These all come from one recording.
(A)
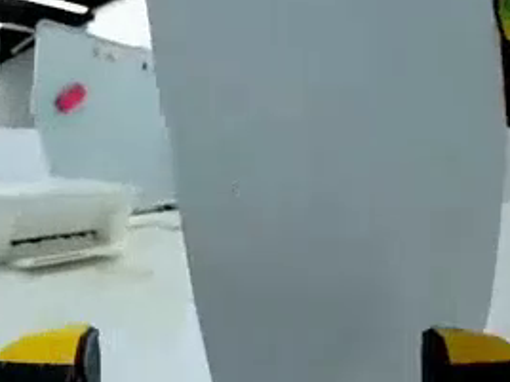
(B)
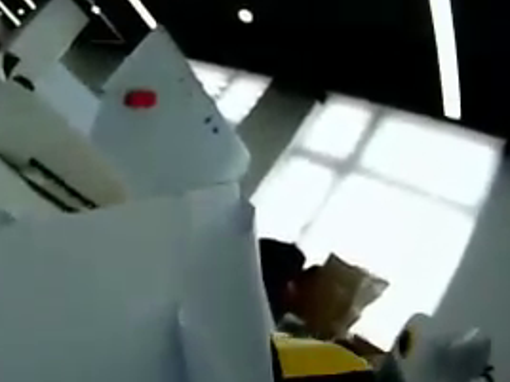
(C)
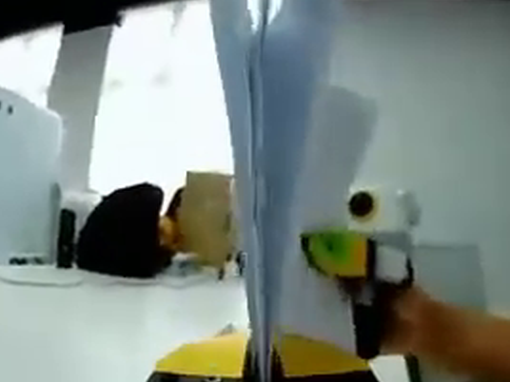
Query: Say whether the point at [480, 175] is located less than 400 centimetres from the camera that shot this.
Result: Yep.
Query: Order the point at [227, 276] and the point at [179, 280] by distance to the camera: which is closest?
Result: Of the point at [227, 276] and the point at [179, 280], the camera is closer to the point at [179, 280].
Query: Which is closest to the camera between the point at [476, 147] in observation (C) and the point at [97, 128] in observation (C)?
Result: From the camera's viewpoint, the closer of the point at [476, 147] in observation (C) and the point at [97, 128] in observation (C) is the point at [476, 147] in observation (C).
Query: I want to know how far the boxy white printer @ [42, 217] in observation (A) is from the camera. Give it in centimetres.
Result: The camera sees the boxy white printer @ [42, 217] in observation (A) at a depth of 77 centimetres.
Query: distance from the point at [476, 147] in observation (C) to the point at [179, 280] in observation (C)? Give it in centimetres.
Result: Measured point to point, the point at [476, 147] in observation (C) and the point at [179, 280] in observation (C) are 197 centimetres apart.
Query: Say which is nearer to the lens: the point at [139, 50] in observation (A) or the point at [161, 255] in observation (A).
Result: Between the point at [139, 50] in observation (A) and the point at [161, 255] in observation (A), the lens is nearest to the point at [161, 255] in observation (A).
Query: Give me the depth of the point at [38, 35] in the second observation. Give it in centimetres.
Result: Seen from the camera, the point at [38, 35] in the second observation lies at a depth of 500 centimetres.
